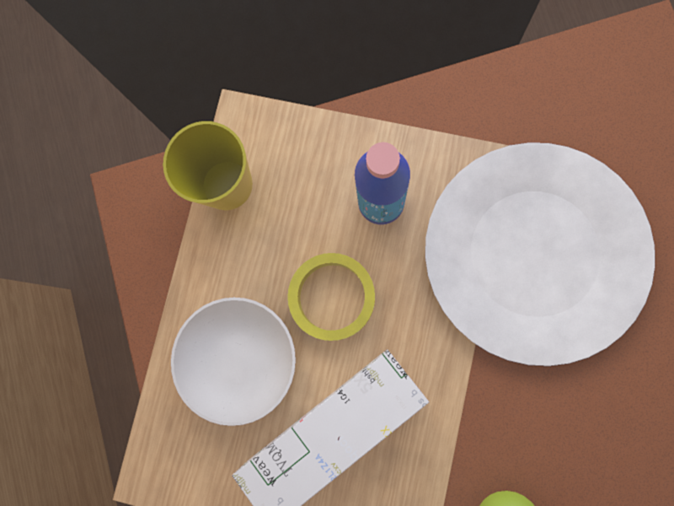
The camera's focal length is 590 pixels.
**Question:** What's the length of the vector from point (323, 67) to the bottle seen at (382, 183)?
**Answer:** 622 mm.

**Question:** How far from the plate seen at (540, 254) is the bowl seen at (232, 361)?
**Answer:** 374 mm.

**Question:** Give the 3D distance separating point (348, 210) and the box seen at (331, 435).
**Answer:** 258 mm.

